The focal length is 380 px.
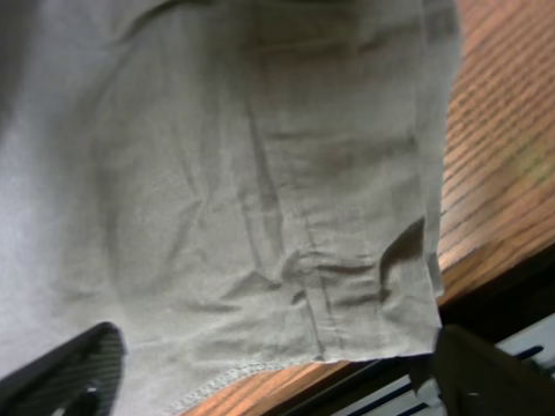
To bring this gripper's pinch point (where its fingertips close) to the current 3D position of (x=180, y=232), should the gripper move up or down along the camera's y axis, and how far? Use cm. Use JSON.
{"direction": "up", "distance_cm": 2.5}

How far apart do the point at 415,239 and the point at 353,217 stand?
0.085ft

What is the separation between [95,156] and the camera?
12.0cm

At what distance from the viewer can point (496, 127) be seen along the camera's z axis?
12.3 cm

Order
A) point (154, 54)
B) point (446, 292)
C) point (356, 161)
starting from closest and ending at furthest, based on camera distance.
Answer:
point (154, 54) → point (356, 161) → point (446, 292)

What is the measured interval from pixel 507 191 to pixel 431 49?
0.210 ft

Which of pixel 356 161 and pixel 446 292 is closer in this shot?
pixel 356 161

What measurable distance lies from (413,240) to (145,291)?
0.11 meters

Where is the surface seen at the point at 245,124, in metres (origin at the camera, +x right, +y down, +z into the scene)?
(-0.010, -0.026, 0.117)

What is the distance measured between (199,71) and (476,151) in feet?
0.31

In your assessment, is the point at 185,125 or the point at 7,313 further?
the point at 7,313

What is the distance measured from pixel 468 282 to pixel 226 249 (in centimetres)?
9.5

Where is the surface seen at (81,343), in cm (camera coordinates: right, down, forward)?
(-4.1, 2.8, 7.8)

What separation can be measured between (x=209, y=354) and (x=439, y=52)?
15.4 cm

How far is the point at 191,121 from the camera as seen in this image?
0.12 meters

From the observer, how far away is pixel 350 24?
0.10 metres

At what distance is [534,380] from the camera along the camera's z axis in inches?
2.50

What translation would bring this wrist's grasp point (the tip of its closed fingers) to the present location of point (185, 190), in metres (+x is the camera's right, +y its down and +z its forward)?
(-0.031, -0.041, 0.034)

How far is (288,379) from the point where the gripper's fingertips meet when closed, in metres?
0.11

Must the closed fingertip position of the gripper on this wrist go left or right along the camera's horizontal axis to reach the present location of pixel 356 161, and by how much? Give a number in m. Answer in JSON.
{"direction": "right", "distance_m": 0.027}

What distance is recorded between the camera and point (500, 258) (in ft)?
0.47

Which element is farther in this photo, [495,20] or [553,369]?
[553,369]

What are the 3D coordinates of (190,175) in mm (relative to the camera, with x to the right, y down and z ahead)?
(-29, -11, 126)

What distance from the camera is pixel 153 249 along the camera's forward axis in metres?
0.14

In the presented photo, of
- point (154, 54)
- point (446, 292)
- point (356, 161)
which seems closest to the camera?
point (154, 54)

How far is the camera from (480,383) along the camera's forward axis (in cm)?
7.4

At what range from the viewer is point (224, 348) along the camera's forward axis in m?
0.17
